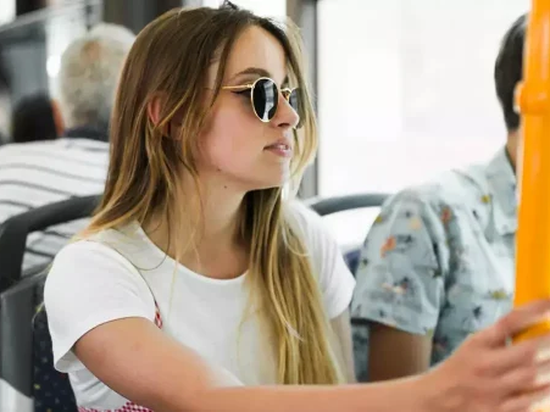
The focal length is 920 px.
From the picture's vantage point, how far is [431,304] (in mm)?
1132

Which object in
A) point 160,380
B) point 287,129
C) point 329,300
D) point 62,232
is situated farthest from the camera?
point 62,232

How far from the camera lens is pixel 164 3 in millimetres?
2401

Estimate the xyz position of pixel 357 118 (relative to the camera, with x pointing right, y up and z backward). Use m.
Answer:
(0.18, 0.19, -1.97)

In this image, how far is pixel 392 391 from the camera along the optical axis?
616 millimetres

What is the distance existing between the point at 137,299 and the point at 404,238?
0.39 metres

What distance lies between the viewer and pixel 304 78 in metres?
1.02

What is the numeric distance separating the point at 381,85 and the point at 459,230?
819mm

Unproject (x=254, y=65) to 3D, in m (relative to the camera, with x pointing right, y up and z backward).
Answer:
(-0.02, 0.15, -0.96)

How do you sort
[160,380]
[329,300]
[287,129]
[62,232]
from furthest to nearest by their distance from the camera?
[62,232]
[329,300]
[287,129]
[160,380]

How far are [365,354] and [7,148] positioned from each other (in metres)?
0.86

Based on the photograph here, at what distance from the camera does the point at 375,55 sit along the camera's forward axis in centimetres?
191

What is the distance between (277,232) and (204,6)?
0.91 ft

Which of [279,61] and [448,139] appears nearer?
[279,61]

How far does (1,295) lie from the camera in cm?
130

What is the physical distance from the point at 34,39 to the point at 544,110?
2.63m

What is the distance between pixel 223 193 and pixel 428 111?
0.89 metres

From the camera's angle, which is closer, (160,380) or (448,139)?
(160,380)

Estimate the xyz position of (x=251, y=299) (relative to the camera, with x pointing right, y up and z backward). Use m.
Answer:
(-0.03, -0.11, -1.03)

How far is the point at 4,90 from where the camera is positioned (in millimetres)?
3031

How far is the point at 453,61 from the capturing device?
1726 millimetres

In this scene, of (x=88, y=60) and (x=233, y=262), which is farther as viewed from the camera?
(x=88, y=60)

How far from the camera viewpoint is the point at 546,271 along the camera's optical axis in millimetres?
537
